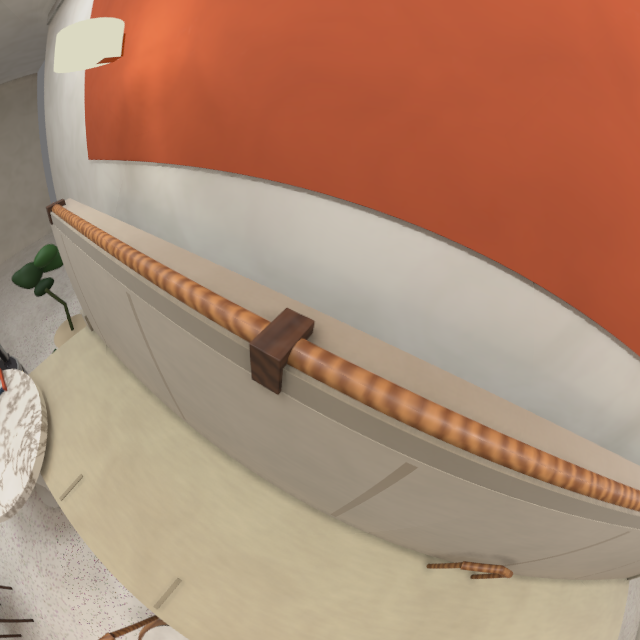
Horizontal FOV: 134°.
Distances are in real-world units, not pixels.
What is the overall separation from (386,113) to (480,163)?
22.8 cm

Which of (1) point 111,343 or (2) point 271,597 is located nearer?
(2) point 271,597

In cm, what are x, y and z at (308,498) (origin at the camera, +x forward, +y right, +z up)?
(89.8, -4.4, -68.8)

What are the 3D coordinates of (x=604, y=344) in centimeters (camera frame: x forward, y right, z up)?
(45.6, 78.4, -6.7)

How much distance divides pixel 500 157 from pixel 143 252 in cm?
88.8

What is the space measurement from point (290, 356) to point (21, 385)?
183.3cm

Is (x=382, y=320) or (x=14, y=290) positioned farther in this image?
(x=14, y=290)

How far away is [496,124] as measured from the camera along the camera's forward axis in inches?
14.47

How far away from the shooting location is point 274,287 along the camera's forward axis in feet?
3.113

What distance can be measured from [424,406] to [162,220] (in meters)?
1.263

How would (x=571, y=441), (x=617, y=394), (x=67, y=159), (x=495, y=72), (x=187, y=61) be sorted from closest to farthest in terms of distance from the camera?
(x=495, y=72) → (x=571, y=441) → (x=617, y=394) → (x=187, y=61) → (x=67, y=159)

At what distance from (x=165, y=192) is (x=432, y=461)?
50.31 inches

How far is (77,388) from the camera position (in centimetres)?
111.2

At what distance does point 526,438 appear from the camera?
14.52 inches

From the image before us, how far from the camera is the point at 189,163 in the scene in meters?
0.790

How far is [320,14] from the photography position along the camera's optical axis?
0.349 meters

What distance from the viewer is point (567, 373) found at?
1.844 ft

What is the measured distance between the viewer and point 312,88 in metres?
0.491

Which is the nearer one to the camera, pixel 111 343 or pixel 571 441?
pixel 571 441

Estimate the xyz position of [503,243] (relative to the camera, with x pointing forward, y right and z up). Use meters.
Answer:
(0.502, 0.413, 0.172)

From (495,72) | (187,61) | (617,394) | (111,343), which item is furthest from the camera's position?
(111,343)

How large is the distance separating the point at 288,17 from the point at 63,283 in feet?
13.725

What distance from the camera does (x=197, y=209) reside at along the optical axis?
0.914 metres
